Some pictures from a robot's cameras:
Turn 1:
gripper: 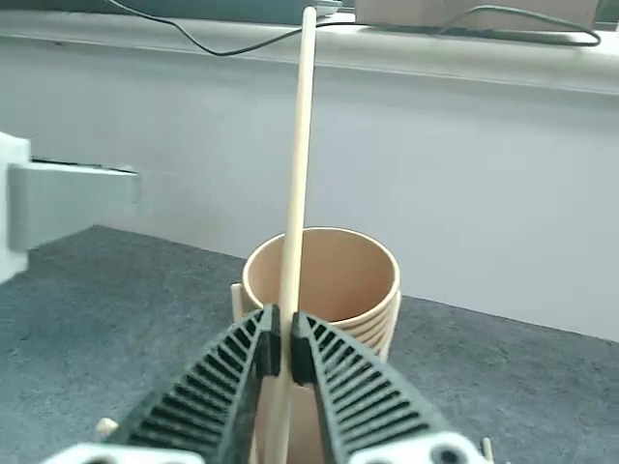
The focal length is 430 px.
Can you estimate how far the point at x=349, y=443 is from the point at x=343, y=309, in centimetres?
about 18.3cm
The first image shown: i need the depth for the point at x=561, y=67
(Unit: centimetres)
about 32.5cm
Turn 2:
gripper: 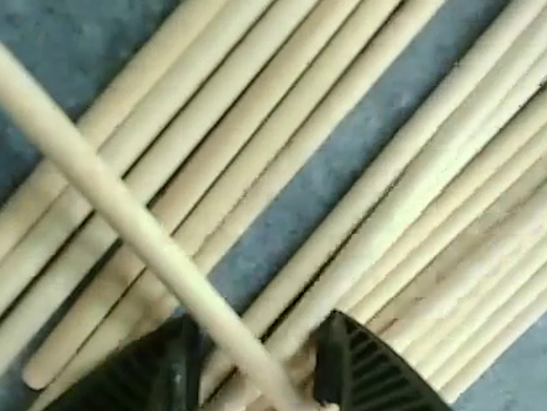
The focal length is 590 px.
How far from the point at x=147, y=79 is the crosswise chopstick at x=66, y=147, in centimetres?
about 2.1cm
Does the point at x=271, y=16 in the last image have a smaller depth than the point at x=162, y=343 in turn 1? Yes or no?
yes
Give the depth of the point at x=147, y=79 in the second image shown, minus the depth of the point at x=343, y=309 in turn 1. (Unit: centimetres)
-15.7cm
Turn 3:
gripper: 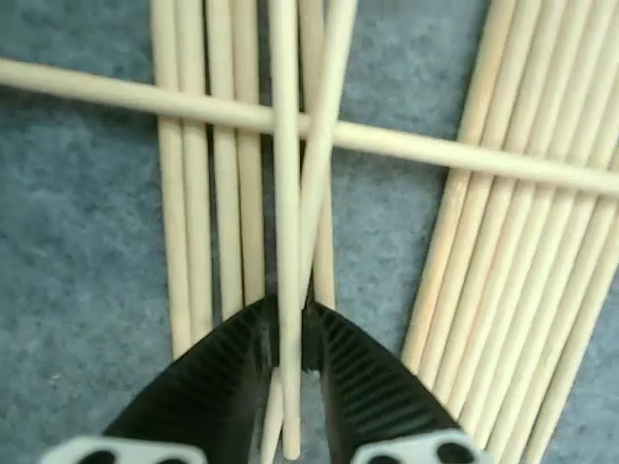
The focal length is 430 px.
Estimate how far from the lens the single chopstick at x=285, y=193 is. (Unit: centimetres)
about 11.6cm
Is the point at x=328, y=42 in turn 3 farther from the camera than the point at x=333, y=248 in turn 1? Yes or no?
no
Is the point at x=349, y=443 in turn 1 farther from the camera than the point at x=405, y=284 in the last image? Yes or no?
no
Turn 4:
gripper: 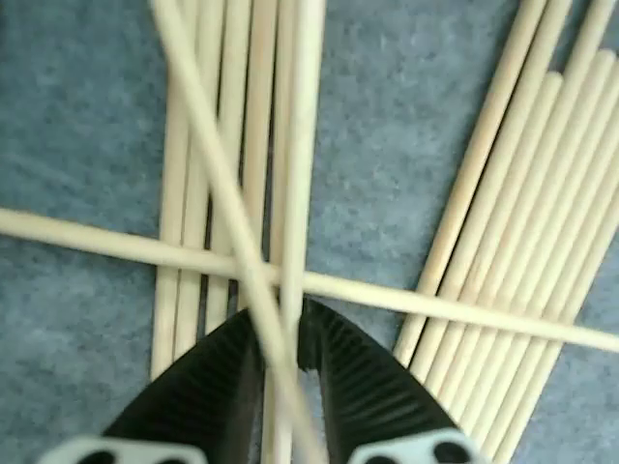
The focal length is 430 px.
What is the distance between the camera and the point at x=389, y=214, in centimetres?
about 13.1cm
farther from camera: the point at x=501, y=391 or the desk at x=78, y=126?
the point at x=501, y=391
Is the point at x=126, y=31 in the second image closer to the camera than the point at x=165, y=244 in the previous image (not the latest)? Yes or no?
yes
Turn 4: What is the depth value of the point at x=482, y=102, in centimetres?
about 12.6cm
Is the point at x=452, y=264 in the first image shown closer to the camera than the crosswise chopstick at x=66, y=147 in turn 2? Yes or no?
no
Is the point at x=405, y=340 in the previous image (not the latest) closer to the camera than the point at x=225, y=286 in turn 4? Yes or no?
no
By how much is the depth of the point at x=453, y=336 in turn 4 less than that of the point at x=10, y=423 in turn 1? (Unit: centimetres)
19.9cm
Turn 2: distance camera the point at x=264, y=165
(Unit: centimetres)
about 11.9cm
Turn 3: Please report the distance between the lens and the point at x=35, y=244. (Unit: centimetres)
about 12.6cm
